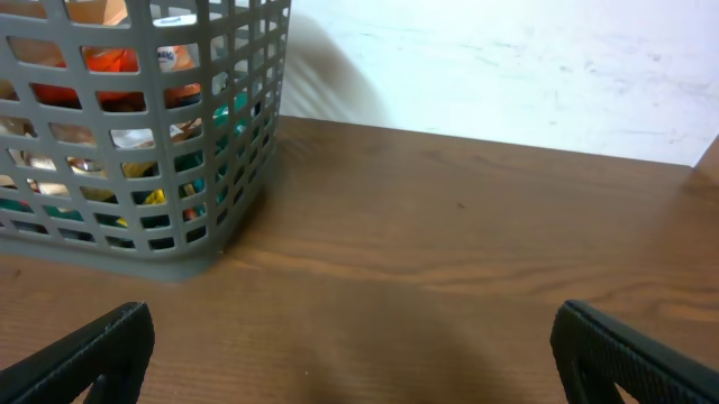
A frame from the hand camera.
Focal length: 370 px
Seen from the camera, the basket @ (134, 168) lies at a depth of 23.6 cm.
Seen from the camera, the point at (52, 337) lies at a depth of 25.3 cm.
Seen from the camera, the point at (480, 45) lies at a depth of 53.7 cm.
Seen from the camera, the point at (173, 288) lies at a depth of 30.0 cm.
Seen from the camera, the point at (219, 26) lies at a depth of 22.0 cm.
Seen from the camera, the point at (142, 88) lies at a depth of 19.2 cm.
